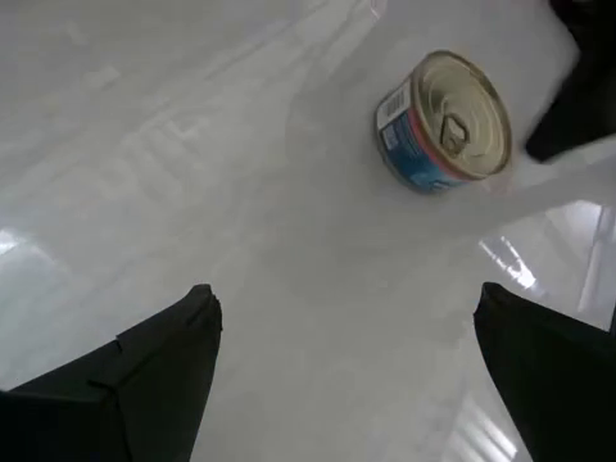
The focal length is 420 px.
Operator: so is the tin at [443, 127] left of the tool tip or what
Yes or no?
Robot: No.
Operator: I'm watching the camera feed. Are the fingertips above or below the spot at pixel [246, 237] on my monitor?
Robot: Below.
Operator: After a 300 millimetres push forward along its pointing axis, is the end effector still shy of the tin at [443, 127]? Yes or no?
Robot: No.
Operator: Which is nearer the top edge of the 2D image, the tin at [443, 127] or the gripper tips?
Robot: The tin at [443, 127].
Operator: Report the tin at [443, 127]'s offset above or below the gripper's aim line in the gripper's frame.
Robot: 31 millimetres up.
